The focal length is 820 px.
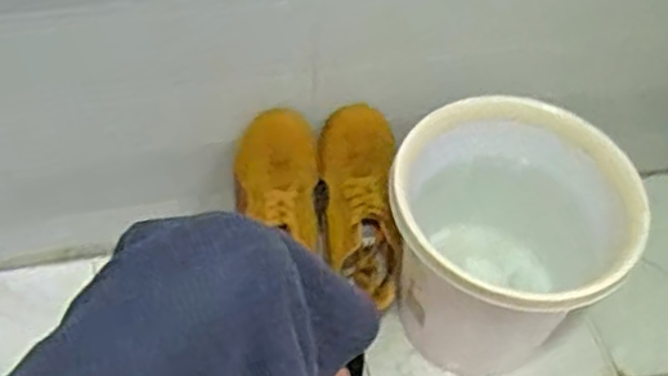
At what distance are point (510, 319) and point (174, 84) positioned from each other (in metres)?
0.433

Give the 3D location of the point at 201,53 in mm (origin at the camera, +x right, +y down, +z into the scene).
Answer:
(-132, -135, 828)

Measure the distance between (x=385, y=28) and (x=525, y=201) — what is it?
0.807 feet

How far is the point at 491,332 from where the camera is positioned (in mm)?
900

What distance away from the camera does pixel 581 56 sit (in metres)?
0.964

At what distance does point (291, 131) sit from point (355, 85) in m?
0.123

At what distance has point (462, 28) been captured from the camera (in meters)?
0.899

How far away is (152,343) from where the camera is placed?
1.498 feet

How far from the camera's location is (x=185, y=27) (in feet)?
2.593

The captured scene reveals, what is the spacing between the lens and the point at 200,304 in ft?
1.522

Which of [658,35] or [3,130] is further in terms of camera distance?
[658,35]

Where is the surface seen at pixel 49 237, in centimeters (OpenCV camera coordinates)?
(-33.1, 5.8, 96.7)

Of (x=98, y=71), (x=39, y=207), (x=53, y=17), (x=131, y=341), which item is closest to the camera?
(x=131, y=341)

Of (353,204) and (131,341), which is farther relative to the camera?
(353,204)

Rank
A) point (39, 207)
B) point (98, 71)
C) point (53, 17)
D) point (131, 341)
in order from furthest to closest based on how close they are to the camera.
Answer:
point (39, 207) → point (98, 71) → point (53, 17) → point (131, 341)

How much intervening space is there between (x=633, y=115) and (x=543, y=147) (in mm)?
269

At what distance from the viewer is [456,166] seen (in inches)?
36.23

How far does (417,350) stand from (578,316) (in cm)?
20.1

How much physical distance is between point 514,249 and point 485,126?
0.165 meters

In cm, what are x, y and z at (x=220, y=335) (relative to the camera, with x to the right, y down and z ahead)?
(-6.3, 8.2, 46.1)

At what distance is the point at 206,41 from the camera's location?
2.676ft

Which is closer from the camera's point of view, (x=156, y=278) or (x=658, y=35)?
(x=156, y=278)

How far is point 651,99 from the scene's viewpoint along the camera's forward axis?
3.436 ft
